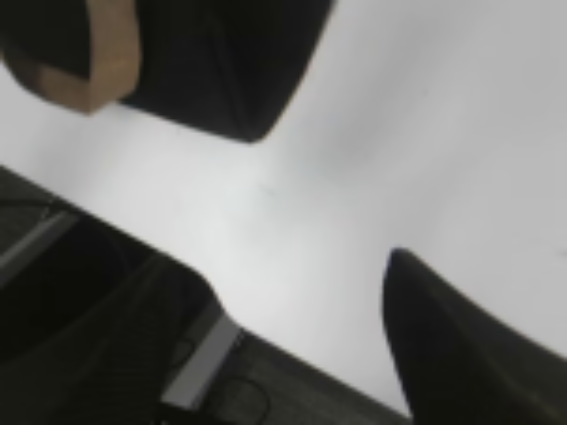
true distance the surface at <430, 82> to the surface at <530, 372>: 12 in.
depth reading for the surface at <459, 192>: 13 in.
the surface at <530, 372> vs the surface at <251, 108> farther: The surface at <251, 108>.
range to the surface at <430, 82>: 13 in.
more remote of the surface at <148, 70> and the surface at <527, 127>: The surface at <527, 127>.
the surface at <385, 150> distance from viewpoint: 13 in.
